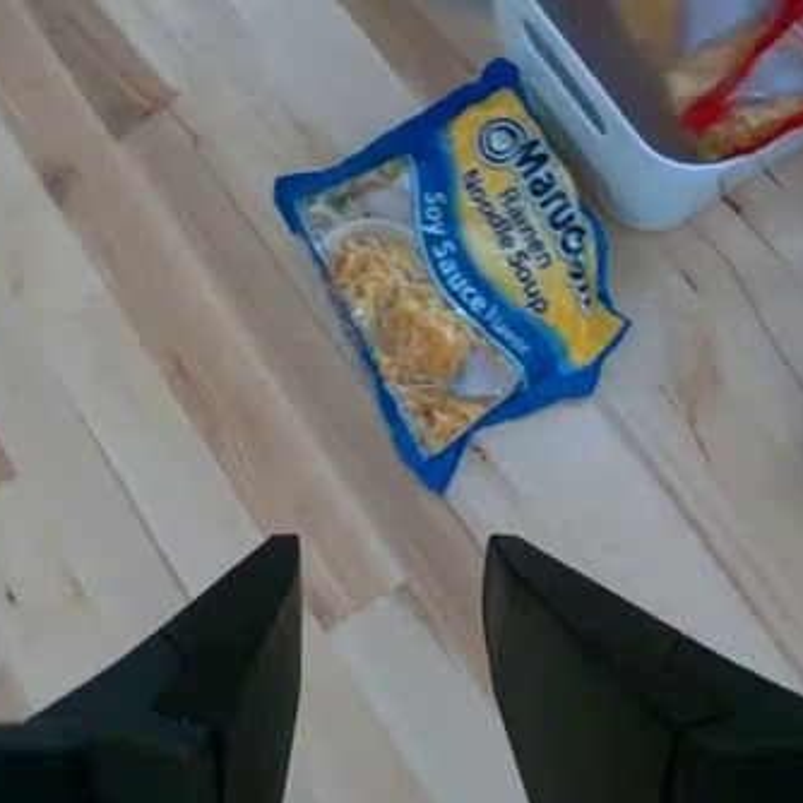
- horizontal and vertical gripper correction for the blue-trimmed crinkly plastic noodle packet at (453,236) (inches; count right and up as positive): (1.8, 0.7)
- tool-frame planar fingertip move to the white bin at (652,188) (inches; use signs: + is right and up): (4.6, 1.6)
